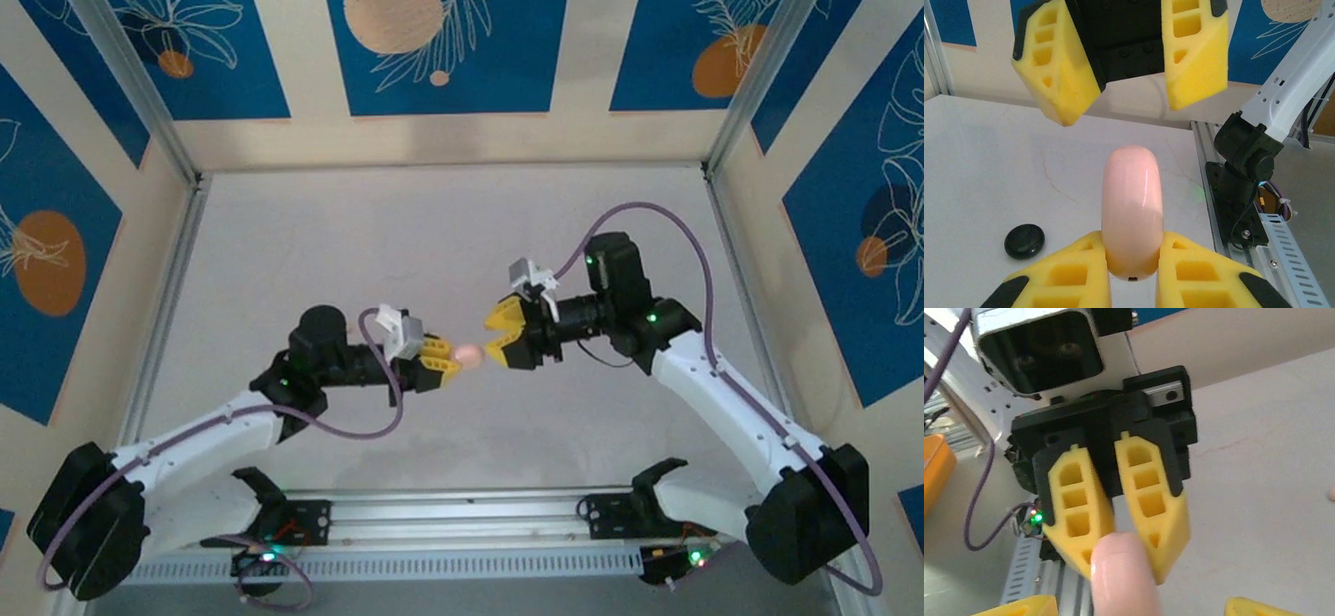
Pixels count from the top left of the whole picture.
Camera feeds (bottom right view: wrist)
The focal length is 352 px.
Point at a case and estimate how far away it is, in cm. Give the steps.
Position in the image: (1129, 603)
Edges: (1095, 608), (1158, 593)
Apparent span = √((1158 − 1095)² + (608 − 593)²) = 65 px
Actual span ≈ 2.2 cm
Distance from the camera = focal length × actual span ÷ apparent span = 352 × 2.2 ÷ 65 = 11.9 cm
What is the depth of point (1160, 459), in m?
0.154
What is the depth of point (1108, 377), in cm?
18.0
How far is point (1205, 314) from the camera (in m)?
0.652
